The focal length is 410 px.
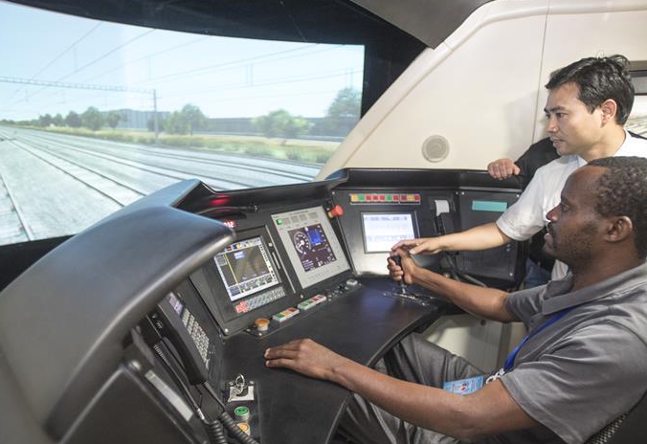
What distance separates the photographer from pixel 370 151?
265cm

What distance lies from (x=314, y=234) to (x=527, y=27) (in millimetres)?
1681

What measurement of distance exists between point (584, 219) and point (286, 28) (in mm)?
2382

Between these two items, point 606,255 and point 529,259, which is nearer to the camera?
point 606,255

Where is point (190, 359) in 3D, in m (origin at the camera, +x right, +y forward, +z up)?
(-0.28, 0.86, -0.29)

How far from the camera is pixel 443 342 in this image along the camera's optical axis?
2.40 meters

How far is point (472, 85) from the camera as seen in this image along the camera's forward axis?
247cm

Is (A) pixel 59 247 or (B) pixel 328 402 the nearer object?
(A) pixel 59 247

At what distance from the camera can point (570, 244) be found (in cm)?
114

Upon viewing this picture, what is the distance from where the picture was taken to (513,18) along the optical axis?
7.78 ft

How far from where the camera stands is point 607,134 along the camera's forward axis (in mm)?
1664

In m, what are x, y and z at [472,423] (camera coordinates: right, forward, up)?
(0.36, 0.99, -0.49)

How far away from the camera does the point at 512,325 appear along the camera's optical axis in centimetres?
240

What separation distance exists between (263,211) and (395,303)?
0.69 m

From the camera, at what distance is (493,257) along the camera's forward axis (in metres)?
2.19

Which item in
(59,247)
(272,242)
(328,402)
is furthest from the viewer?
(272,242)

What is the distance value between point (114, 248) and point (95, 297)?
0.09 meters

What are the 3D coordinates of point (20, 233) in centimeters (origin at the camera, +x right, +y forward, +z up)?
(-150, 202, -6)

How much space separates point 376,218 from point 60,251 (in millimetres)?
1683

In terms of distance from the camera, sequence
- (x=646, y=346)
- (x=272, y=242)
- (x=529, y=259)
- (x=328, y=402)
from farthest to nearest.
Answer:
(x=529, y=259) → (x=272, y=242) → (x=328, y=402) → (x=646, y=346)

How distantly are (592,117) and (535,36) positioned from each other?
0.94m

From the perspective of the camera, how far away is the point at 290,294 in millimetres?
1687

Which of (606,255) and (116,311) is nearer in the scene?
(116,311)
